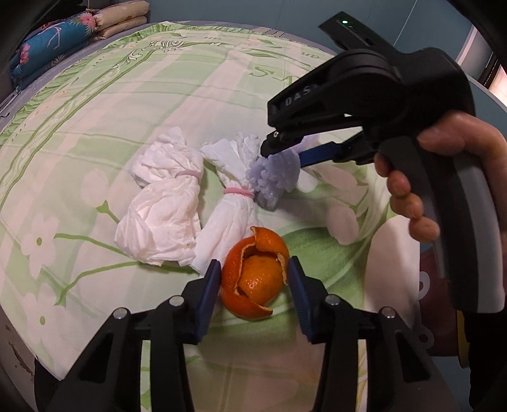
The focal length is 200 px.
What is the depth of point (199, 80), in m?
0.28
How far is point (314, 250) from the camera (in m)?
0.17
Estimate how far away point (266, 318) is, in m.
0.13
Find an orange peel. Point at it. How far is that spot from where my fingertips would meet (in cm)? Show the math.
Where the fingertips would meet: pixel (253, 266), depth ≈ 13.1 cm
Orange peel: pixel (253, 279), depth ≈ 11.6 cm
Forward = object depth - fingertip depth = 11.6 - 13.1 = -1.5 cm
Right of the fingertips ≈ 0.0 cm
Down from the fingertips ≈ 0.4 cm
Straight-line distance = √(forward² + right² + down²) = √((-1.5)² + 0.0² + 0.4²) = 1.6 cm
